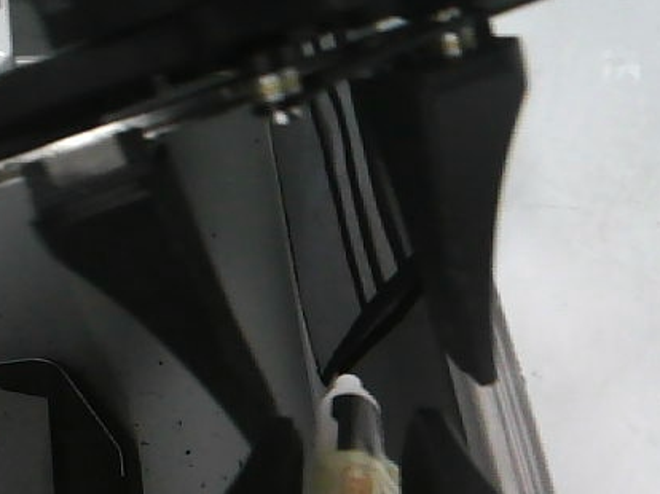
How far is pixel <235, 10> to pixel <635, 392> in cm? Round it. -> 20
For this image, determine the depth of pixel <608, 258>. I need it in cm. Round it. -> 27
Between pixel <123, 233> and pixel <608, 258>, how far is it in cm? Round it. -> 19
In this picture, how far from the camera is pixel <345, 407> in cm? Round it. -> 11
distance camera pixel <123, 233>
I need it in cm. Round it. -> 13
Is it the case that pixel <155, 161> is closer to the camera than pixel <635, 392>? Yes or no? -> Yes
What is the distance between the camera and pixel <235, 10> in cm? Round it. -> 12
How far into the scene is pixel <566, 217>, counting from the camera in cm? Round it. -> 28
